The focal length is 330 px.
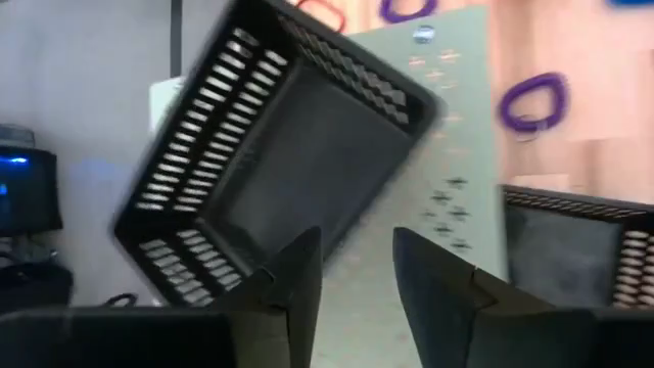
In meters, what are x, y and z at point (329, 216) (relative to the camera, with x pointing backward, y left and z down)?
(-0.191, 0.000, 0.017)

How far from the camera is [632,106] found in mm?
258

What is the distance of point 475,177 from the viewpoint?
162 millimetres

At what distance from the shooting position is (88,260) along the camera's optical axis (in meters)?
1.81

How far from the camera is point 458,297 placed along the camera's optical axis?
6.3 cm

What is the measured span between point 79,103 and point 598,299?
7.810ft

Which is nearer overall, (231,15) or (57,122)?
(231,15)

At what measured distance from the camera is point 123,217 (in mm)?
181

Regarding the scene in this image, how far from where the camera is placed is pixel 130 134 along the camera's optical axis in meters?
1.71

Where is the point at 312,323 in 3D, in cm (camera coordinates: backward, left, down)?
(-8.6, 0.5, 3.6)

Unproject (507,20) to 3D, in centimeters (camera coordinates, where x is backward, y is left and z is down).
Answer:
(-29.3, -15.9, -14.9)

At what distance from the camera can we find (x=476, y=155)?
162mm

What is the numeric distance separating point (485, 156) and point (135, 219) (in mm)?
192

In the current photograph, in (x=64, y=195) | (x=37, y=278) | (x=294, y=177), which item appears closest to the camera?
(x=294, y=177)

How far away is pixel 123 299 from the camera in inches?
60.30

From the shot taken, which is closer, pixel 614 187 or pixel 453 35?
pixel 453 35

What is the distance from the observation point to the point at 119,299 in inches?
59.09

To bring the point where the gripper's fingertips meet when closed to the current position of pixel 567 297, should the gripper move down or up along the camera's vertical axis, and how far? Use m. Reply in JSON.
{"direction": "down", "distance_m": 0.072}

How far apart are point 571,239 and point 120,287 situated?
1980mm

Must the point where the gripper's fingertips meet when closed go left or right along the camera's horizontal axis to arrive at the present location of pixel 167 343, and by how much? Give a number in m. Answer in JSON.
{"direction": "left", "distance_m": 0.028}

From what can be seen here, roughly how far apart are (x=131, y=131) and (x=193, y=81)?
72.13 inches

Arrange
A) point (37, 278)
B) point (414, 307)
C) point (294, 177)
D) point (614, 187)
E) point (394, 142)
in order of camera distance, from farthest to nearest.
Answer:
point (37, 278)
point (614, 187)
point (294, 177)
point (394, 142)
point (414, 307)

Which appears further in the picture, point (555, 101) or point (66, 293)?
point (66, 293)

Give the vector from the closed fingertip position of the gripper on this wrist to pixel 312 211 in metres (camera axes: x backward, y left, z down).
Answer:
(-0.086, 0.020, -0.005)

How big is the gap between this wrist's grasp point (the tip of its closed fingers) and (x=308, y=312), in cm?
3.6

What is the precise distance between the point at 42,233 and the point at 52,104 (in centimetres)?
77.4

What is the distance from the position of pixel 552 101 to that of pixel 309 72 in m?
0.22
